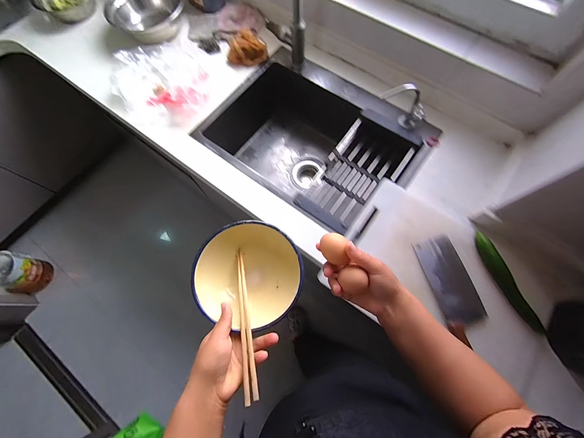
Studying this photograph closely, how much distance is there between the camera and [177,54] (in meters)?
0.754

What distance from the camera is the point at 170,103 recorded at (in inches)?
30.72

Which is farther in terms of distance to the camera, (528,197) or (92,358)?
(92,358)

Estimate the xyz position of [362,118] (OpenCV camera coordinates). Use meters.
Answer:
(0.214, -0.305, 0.772)

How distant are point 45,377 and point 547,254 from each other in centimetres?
204.4

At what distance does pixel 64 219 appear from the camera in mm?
1477

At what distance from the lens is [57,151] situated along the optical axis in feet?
4.547

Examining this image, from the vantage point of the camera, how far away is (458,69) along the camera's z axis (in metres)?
0.679

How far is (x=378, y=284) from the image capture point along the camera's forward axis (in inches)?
14.47

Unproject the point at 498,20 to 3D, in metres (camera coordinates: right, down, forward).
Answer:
(0.545, -0.523, 0.674)

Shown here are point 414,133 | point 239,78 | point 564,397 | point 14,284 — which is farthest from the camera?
point 14,284

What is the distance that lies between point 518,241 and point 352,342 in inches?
30.98

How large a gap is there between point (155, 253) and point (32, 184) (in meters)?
0.692

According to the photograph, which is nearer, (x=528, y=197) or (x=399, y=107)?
(x=528, y=197)

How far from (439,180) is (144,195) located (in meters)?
1.655

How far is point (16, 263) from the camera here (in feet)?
4.080

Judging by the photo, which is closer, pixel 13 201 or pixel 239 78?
pixel 239 78

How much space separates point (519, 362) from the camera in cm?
54.1

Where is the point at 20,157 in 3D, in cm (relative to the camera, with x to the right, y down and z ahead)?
(-132.5, -30.1, 125.6)

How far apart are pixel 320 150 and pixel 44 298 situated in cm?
165.9

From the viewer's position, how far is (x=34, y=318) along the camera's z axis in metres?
1.355

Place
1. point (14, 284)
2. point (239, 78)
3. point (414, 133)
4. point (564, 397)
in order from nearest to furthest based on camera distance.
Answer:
1. point (564, 397)
2. point (414, 133)
3. point (239, 78)
4. point (14, 284)

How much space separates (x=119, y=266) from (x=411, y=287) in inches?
61.84
